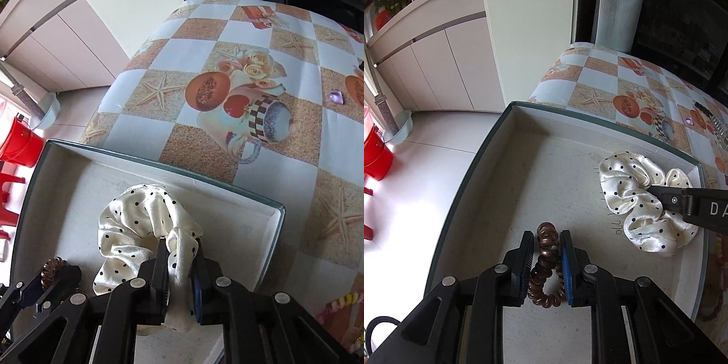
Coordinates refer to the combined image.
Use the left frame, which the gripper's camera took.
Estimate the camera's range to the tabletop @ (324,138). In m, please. It's roughly 0.130m from the lens.
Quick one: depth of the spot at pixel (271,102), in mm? About 152mm.
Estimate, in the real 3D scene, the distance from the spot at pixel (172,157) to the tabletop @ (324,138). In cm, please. ~13.3cm
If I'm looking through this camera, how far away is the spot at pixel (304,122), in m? I'd say 0.140m.
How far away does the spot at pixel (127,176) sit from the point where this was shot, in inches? Estimated at 6.3in.
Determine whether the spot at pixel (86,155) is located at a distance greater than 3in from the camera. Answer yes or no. yes
